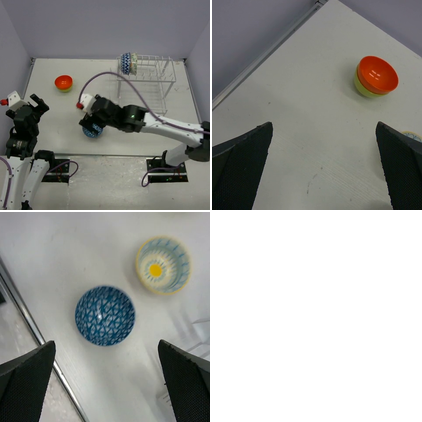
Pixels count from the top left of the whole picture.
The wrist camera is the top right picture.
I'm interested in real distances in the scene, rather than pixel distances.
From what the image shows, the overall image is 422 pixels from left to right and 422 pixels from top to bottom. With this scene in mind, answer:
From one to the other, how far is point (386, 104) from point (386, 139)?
0.39 m

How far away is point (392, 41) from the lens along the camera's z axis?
0.59 metres

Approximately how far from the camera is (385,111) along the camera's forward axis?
47.0cm

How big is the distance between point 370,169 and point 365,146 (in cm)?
5.3

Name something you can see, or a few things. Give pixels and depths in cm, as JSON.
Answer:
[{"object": "orange bowl", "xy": [377, 74], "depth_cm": 45.6}, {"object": "lime-green bowl", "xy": [362, 89], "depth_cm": 42.5}]

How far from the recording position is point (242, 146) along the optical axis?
0.340 feet

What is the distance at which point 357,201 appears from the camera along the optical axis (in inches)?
14.24

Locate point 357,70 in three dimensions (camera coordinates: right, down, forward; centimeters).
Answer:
(10.2, -8.7, 42.4)

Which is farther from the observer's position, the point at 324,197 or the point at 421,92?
the point at 421,92

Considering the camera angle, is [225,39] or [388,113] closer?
[225,39]

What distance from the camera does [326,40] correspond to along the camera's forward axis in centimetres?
52.8

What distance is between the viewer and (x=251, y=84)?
0.42m

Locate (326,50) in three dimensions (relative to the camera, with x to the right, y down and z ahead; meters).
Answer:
(0.029, -0.165, 0.512)

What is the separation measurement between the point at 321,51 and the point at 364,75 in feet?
0.49

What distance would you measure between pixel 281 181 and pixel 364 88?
281mm

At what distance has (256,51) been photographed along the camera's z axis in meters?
0.48

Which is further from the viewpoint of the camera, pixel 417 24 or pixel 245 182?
pixel 417 24

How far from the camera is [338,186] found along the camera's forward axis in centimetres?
36.7
